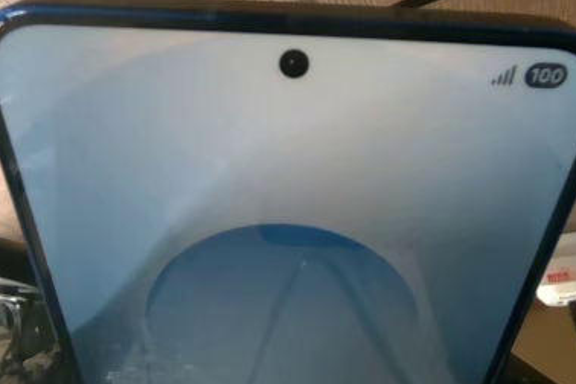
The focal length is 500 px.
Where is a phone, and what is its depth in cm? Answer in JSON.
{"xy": [296, 168], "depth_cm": 6.4}
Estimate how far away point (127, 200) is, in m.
0.067
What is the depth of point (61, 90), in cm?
6.0
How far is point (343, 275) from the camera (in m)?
0.073
